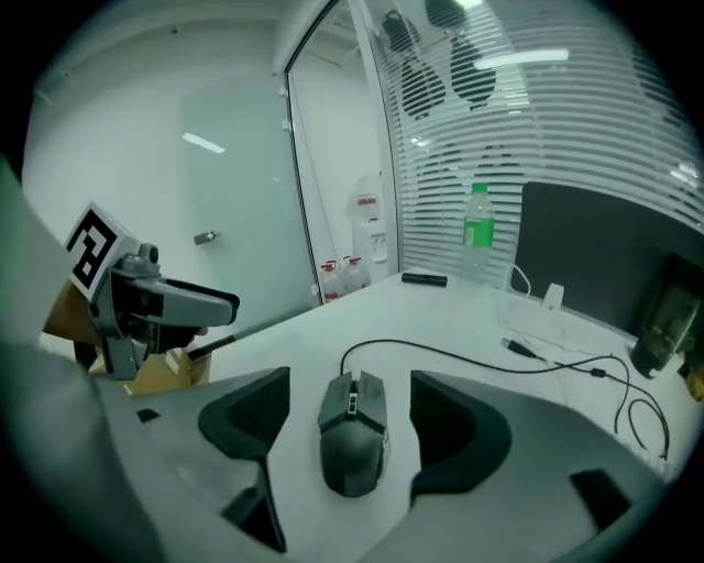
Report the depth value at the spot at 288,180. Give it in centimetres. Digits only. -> 106.0
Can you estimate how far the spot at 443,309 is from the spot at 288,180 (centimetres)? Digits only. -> 129.9
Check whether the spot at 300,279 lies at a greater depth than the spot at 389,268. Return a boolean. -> true
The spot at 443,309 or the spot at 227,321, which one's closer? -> spot at 227,321
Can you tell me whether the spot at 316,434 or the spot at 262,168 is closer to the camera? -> spot at 316,434
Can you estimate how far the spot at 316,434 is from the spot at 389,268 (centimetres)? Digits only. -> 56.6
